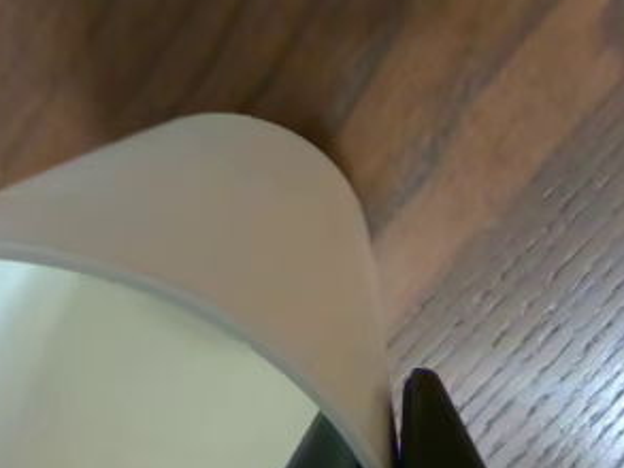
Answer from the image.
(1) what depth is the spot at pixel x=467, y=305 at
Report lengths in meters. Tell me briefly.
Solution: Around 0.15 metres.
(2) what is the distance from camera to the spot at pixel x=343, y=173 minus the distance to the spot at pixel x=593, y=20
Report lengths in meters. Tell me briefly.
Solution: About 0.02 metres.
(3) What is the distance between the camera and the spot at pixel x=467, y=186, in meters? Tell me briefly.
Solution: Roughly 0.14 metres from the viewpoint.
(4) Work out which of the spot at pixel x=512, y=139 and the spot at pixel x=7, y=58 is closer to the camera. Tell me briefly.
Solution: Looks like the spot at pixel x=512, y=139.
(5) Camera-to-spot at pixel x=47, y=377 range, in meters? Tell me briefly.
Solution: It's roughly 0.13 metres from the lens.
(6) Straight-line distance, the spot at pixel x=343, y=173 to the spot at pixel x=7, y=58, in meters? Tell me briefly.
Solution: About 0.08 metres.
(7) Estimate the true distance between the spot at pixel x=593, y=20 and the spot at pixel x=467, y=305. Report lengths in meters. Tell me briefly.
Solution: Close to 0.06 metres.
